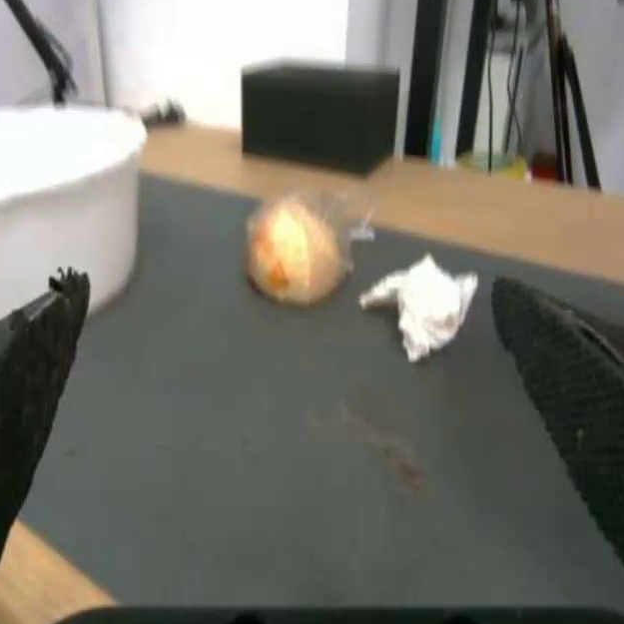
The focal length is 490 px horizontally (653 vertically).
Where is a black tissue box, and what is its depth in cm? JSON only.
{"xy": [322, 114], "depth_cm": 66.8}
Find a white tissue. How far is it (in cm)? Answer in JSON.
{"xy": [432, 299], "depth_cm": 33.5}
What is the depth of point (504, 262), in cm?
43.8
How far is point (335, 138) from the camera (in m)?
0.67
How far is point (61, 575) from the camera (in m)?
0.21
